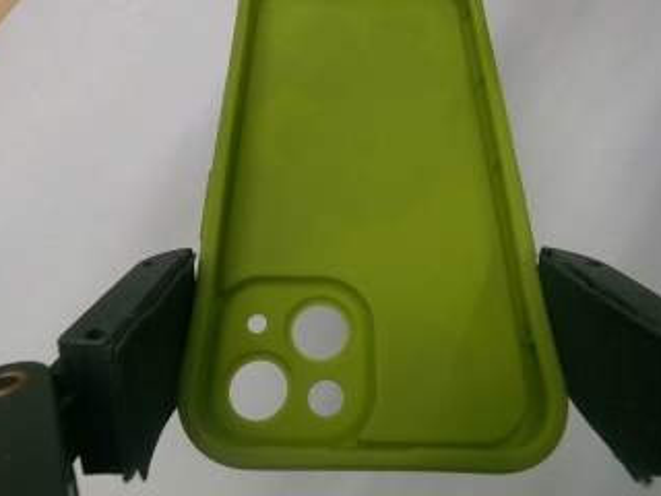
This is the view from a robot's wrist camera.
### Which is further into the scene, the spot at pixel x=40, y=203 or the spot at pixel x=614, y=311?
The spot at pixel x=40, y=203

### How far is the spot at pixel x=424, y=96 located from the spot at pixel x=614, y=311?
7 cm

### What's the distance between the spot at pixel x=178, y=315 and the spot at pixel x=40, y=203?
23 cm

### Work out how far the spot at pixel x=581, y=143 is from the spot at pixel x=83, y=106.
28 cm

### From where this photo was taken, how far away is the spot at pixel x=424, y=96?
12 cm

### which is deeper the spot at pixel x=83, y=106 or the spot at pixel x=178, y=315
The spot at pixel x=83, y=106

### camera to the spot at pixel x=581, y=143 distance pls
21 cm

